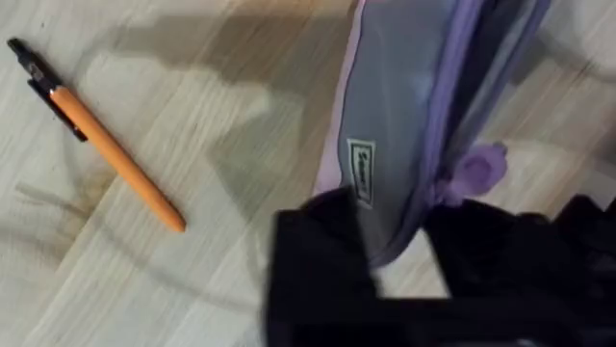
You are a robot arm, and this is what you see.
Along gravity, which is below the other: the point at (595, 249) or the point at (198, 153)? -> The point at (198, 153).
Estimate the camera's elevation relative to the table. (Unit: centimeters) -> 24.8cm.
